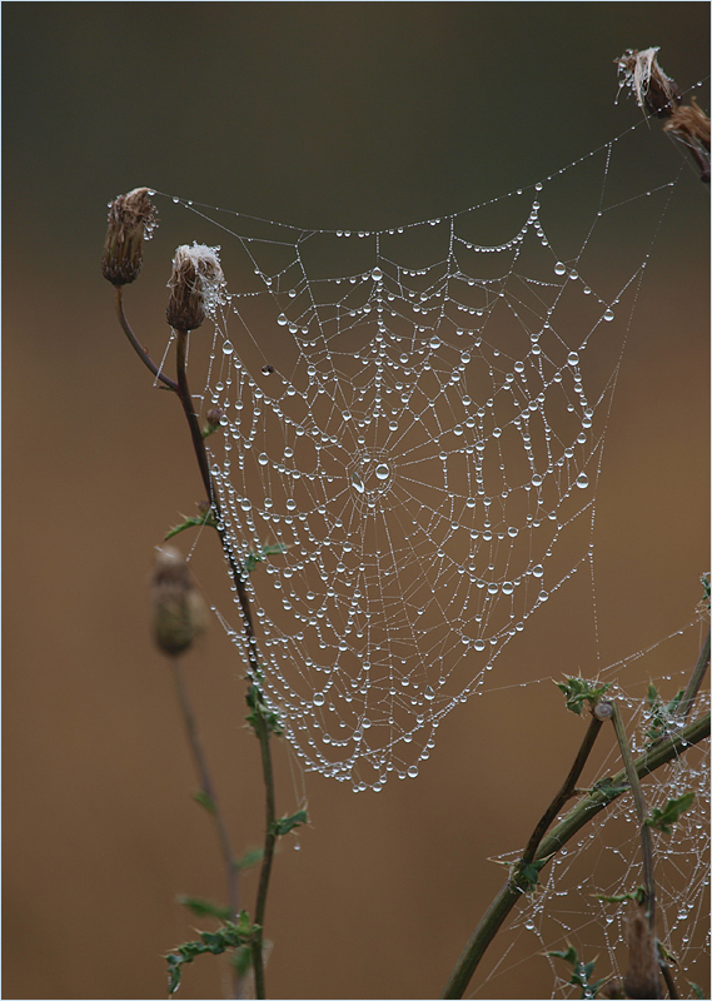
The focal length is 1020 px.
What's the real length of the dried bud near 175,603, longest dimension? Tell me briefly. close to 2.2 centimetres
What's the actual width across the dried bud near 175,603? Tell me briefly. Maybe 1.0 centimetres.
